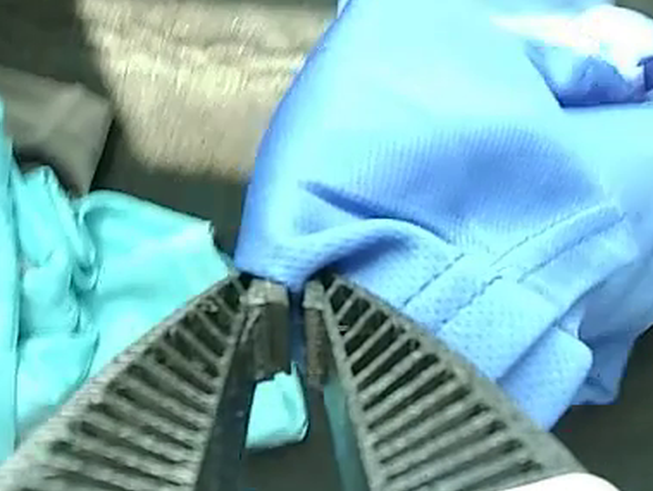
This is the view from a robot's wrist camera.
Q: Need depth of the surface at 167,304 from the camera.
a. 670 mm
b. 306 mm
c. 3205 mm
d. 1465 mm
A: b
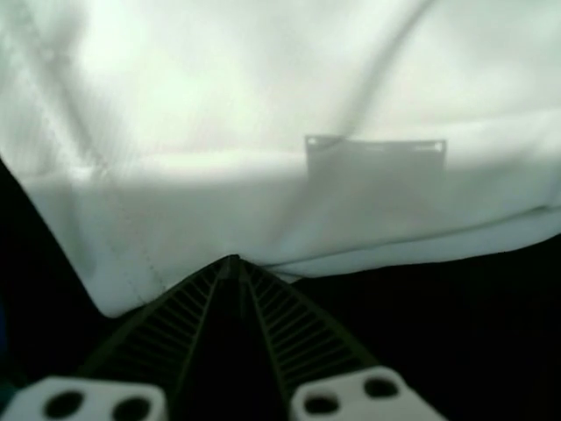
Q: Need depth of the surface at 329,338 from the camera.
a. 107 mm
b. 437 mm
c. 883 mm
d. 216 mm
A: a
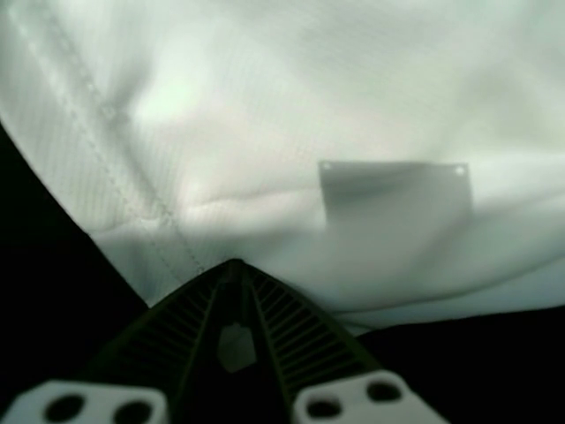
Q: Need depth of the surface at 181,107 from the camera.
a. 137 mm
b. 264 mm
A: a
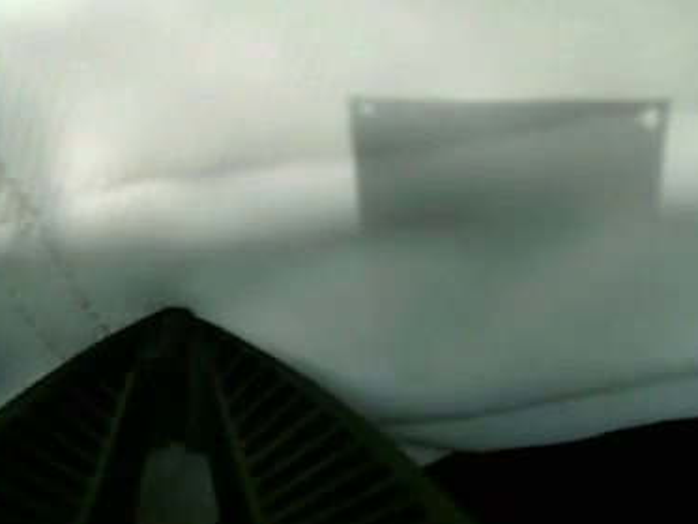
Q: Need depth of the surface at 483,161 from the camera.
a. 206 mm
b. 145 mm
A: b
